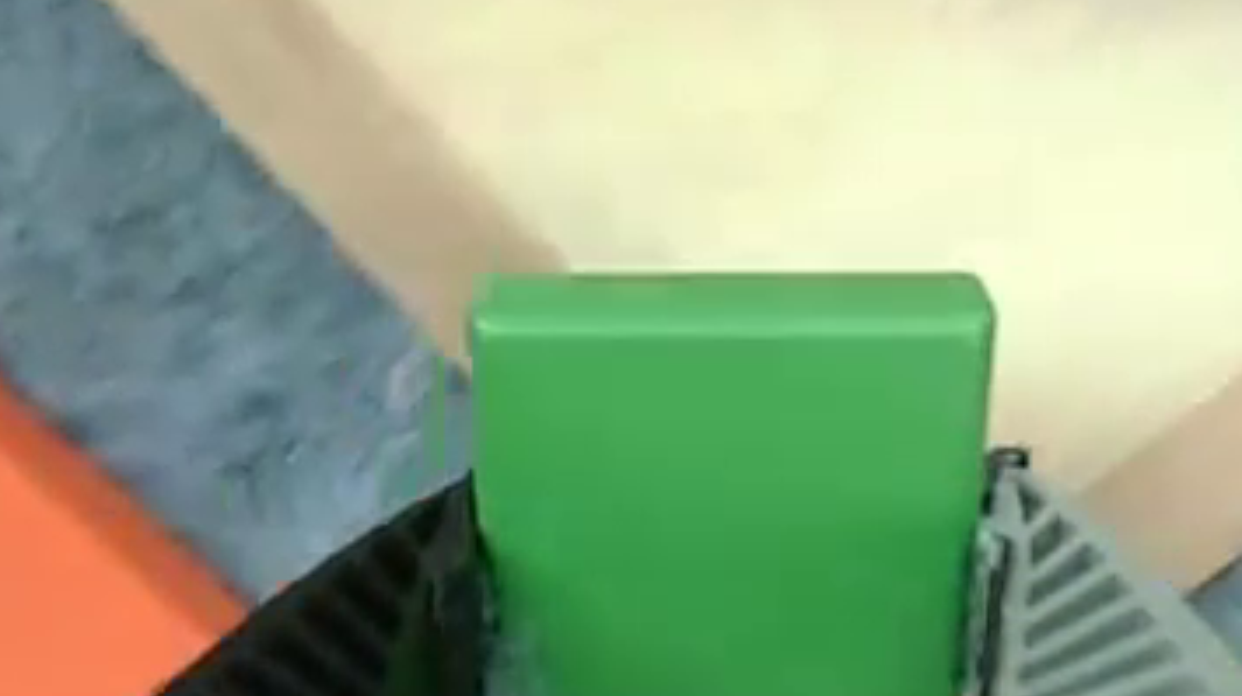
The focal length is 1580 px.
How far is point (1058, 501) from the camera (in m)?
0.115
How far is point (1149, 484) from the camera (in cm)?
13.5
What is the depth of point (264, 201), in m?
0.140
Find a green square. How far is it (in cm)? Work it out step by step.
Location: (725, 466)
Edges: (477, 503), (977, 503)
Apparent size = 977 - 477 = 500 px
Physical size ≈ 3.6 cm
Distance = focal length · physical size / apparent size = 1580 · 3.6 / 500 = 11.4 cm
